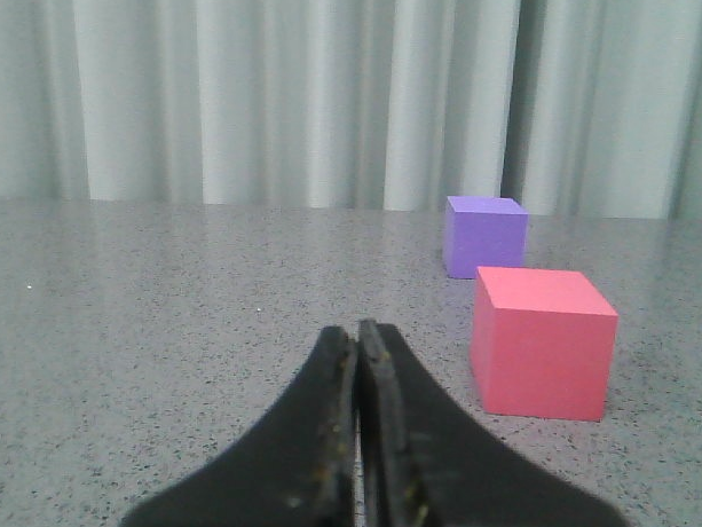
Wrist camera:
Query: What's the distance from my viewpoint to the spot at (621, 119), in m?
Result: Looks like 0.691 m.
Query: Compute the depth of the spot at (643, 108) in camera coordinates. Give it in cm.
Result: Its depth is about 67.5 cm.
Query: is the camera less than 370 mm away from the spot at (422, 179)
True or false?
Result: false
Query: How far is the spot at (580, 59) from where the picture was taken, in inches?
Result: Roughly 26.2 in from the viewpoint.
